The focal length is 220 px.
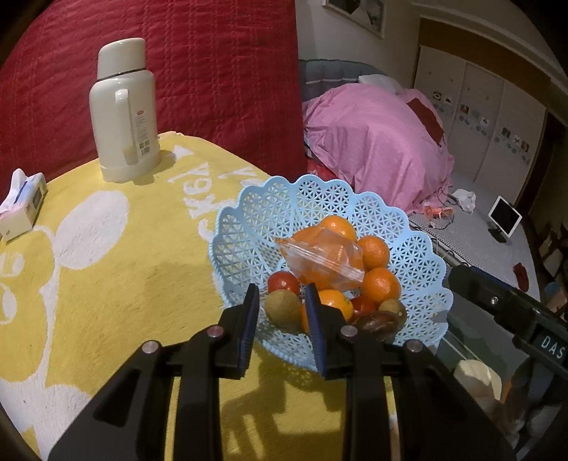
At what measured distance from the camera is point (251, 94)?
2.777ft

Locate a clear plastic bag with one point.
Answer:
(321, 258)

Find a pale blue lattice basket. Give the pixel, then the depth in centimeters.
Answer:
(248, 220), 19.9 centimeters

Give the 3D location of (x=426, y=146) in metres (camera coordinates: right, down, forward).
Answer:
(0.766, -0.465, 0.905)

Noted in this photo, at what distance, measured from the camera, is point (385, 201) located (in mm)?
912

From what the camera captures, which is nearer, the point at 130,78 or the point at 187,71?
the point at 130,78

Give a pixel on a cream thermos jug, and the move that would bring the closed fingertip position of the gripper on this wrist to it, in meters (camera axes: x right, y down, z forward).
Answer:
[122, 110], offset (-0.218, -0.204, 0.072)

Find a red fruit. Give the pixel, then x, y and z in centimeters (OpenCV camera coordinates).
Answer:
[282,282], at (0.1, 3.8, 16.6)

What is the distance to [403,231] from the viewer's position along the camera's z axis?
223mm

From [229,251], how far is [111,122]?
288 millimetres

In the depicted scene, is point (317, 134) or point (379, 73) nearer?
point (317, 134)

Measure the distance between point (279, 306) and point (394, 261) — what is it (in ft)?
0.493

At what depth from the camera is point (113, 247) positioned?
0.635 feet

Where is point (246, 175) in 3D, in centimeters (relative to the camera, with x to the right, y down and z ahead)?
(-5.7, -9.6, 34.1)

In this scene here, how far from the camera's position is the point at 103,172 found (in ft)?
0.911

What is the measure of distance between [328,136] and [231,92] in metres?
0.589

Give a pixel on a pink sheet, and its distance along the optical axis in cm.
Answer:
(376,142), 88.7 cm

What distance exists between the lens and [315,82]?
47.73 inches

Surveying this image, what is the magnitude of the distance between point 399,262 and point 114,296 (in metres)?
0.295

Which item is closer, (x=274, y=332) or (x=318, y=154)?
(x=274, y=332)

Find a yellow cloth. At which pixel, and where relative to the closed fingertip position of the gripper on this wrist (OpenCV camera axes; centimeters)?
(106, 284), offset (-17.4, 1.5, 3.1)

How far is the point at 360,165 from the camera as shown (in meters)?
0.980

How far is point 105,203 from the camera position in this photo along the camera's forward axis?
239 mm
